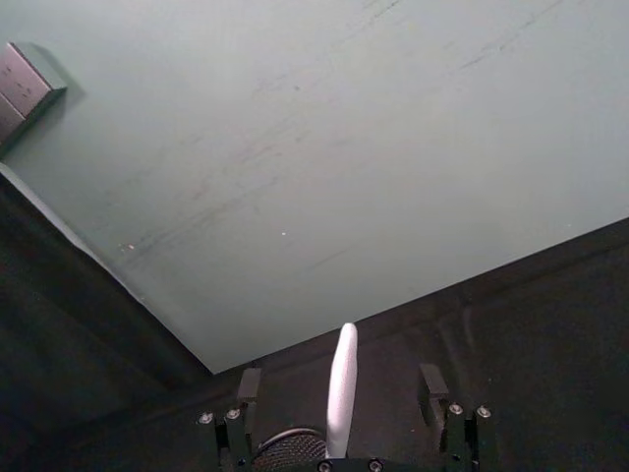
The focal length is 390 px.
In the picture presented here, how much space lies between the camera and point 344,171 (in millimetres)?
696

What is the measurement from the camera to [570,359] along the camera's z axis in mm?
276

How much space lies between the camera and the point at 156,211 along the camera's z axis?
31.48 inches

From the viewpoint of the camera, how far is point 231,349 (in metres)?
0.969

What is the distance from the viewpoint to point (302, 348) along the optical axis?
469 millimetres

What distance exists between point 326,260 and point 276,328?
0.234 metres

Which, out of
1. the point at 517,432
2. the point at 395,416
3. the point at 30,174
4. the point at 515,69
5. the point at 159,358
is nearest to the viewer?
the point at 517,432

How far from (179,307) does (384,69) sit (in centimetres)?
69.1

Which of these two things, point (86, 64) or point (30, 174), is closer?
point (86, 64)

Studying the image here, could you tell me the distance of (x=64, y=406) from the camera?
818 millimetres

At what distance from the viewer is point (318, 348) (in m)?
0.450

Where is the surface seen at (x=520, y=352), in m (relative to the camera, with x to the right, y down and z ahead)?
(0.163, 0.091, 0.303)

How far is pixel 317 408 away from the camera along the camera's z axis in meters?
0.382

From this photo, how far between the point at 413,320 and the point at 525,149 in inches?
16.00

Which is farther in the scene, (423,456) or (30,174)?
(30,174)

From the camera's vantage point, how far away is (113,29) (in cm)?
63.2

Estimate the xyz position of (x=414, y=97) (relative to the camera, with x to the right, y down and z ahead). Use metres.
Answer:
(0.160, -0.222, 0.616)

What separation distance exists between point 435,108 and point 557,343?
1.433 feet

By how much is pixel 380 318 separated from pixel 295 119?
0.387 metres

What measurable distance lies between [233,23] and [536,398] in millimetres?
626

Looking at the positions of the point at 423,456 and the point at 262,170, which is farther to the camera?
the point at 262,170

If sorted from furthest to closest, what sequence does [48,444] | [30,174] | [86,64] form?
[30,174] > [48,444] > [86,64]

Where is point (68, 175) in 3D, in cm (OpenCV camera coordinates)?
(-50.4, -12.5, 78.7)
